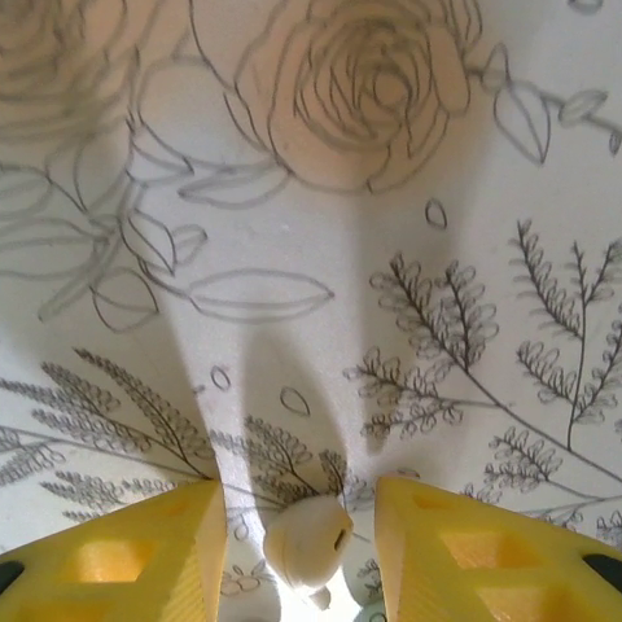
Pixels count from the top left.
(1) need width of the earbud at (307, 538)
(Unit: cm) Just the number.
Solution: 1.5
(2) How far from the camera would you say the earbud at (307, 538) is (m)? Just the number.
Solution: 0.088
